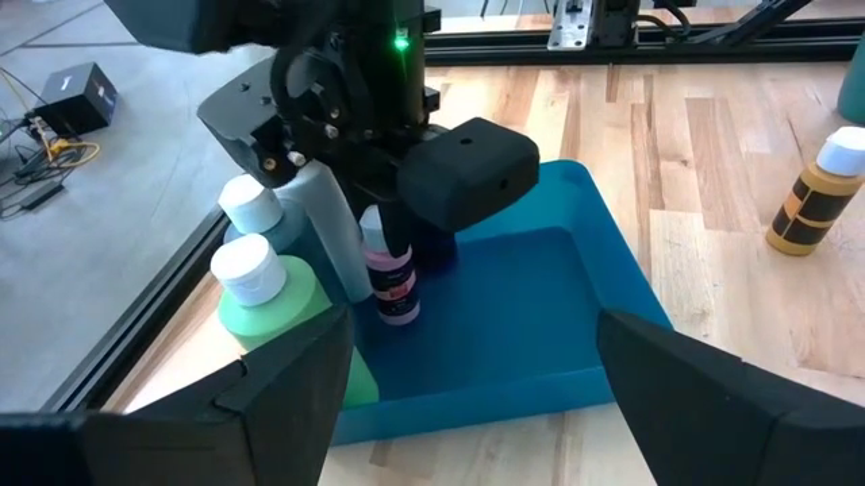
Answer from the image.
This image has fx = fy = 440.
left or right of the gripper, the small pink bottle at x=393, y=284? left
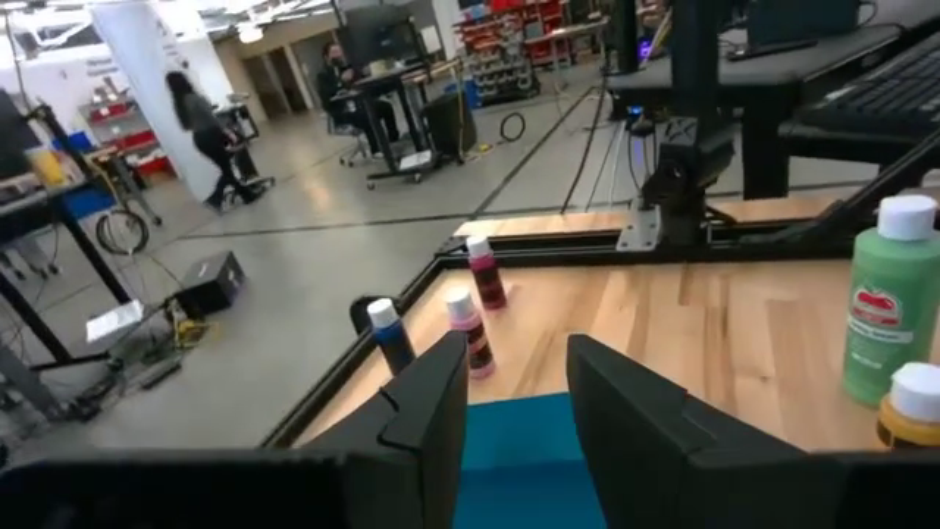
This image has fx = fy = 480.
left or right of the gripper, the green bottle at x=886, y=300? right
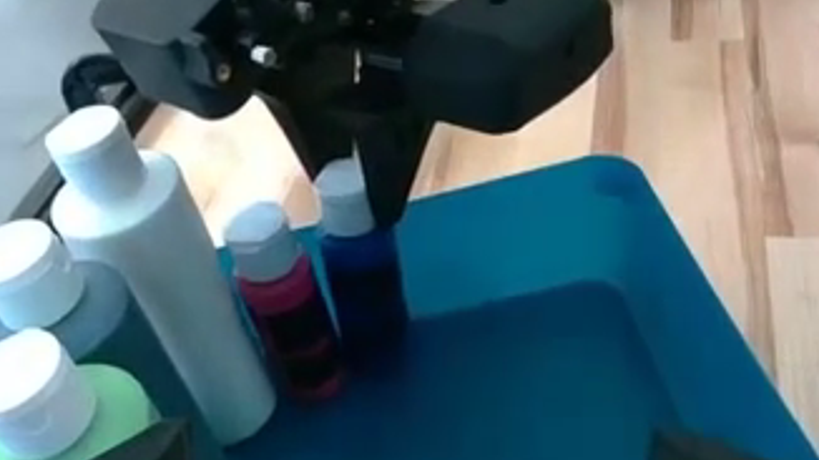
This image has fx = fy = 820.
left or right of the gripper, the teal rectangular plastic tray at x=546, y=421? right
